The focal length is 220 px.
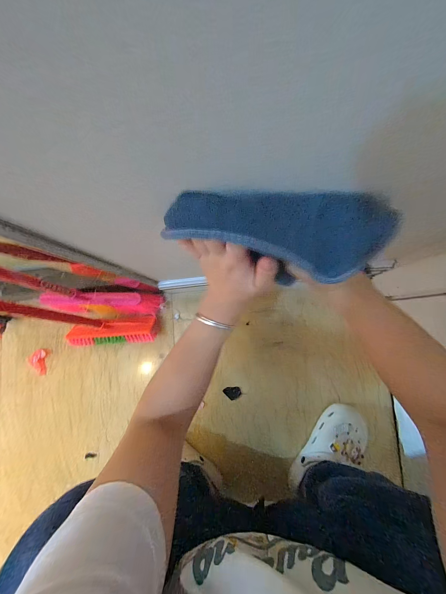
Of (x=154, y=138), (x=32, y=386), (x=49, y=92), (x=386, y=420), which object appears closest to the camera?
(x=49, y=92)

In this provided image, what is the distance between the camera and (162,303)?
62.3 centimetres

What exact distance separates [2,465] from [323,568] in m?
0.922

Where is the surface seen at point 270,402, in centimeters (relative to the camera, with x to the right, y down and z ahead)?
(12.6, 28.0, 58.0)

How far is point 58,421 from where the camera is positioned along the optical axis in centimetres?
65.0

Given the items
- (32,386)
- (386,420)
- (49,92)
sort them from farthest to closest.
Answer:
(32,386)
(386,420)
(49,92)

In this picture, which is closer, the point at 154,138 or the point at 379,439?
the point at 379,439

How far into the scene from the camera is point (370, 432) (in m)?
0.535

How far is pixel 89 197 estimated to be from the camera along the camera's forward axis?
56.3cm

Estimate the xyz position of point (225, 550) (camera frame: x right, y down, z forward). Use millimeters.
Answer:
(3, 235, 202)

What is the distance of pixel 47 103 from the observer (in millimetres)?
413

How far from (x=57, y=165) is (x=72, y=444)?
2.418 feet

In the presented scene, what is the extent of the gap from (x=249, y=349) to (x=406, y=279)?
39.2cm

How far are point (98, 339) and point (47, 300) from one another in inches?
6.30

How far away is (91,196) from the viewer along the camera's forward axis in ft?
1.851

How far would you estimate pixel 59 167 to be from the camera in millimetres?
478

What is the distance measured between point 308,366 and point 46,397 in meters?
0.766

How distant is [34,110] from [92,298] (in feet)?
1.243

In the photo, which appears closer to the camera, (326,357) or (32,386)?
(326,357)

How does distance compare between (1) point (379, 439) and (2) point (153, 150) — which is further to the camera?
(2) point (153, 150)

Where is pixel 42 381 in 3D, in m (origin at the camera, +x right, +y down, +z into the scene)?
(-0.545, 0.257, 0.658)

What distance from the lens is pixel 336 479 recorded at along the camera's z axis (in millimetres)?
381

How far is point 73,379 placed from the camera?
25.88 inches
